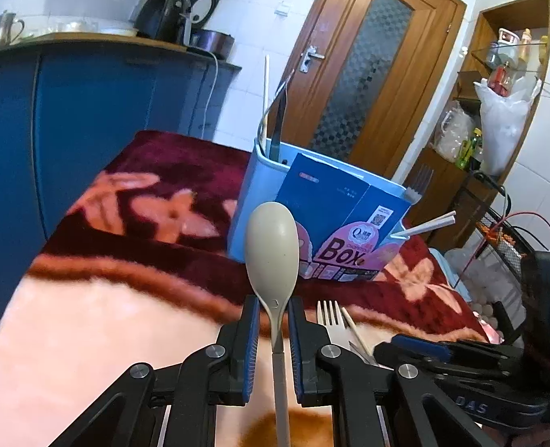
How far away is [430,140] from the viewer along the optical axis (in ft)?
3.85

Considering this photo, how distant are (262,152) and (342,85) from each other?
52.92 inches

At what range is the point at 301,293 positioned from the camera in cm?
22.4

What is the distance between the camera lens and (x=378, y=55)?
112.1cm

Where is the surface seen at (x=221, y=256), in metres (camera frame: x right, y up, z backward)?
(-0.055, -0.033, -0.252)

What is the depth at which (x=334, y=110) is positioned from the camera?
4.392 ft

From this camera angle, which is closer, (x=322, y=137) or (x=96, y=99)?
(x=96, y=99)

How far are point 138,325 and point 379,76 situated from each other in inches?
61.60

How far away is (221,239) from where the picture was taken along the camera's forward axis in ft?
0.89

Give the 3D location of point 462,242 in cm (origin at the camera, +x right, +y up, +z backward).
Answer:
(64.5, -5.5, -67.9)

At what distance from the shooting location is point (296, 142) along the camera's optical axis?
1466 mm

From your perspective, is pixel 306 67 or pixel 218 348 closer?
pixel 218 348

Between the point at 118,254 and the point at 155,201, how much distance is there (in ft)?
0.30

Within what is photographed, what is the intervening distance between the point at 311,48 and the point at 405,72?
1.857ft

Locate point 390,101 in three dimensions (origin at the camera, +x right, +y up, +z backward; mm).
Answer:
(682, 735, -1243)

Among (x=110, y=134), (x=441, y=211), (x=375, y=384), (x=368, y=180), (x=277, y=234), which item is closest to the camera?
(x=375, y=384)

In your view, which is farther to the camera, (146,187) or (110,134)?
(110,134)

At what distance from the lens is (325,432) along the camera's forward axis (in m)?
0.12

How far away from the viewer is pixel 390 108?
1.27m

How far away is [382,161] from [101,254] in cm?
155.6

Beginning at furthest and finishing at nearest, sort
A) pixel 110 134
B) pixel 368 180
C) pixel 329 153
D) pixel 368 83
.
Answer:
pixel 329 153, pixel 368 83, pixel 110 134, pixel 368 180

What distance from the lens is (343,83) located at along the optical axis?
4.084 ft

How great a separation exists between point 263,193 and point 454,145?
1300 millimetres
